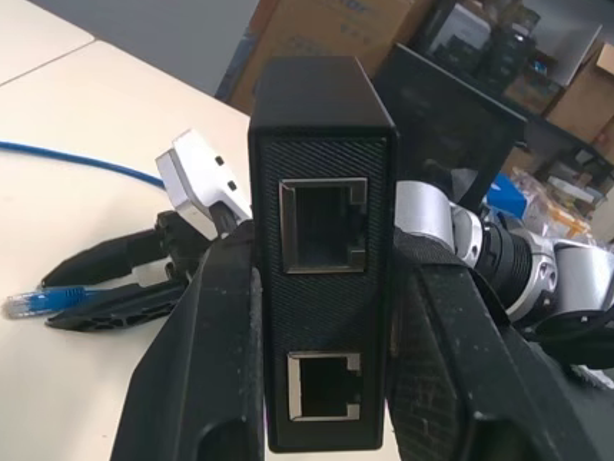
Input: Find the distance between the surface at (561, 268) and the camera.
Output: I'd estimate 36.5 cm.
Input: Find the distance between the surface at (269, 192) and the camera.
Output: I'd estimate 8.0 cm.
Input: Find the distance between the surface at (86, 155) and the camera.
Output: I'd estimate 43.6 cm.
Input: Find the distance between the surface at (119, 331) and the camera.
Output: I'd estimate 31.5 cm.
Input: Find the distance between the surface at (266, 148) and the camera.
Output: I'd estimate 7.8 cm.
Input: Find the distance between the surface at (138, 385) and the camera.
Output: I'd estimate 6.4 cm.
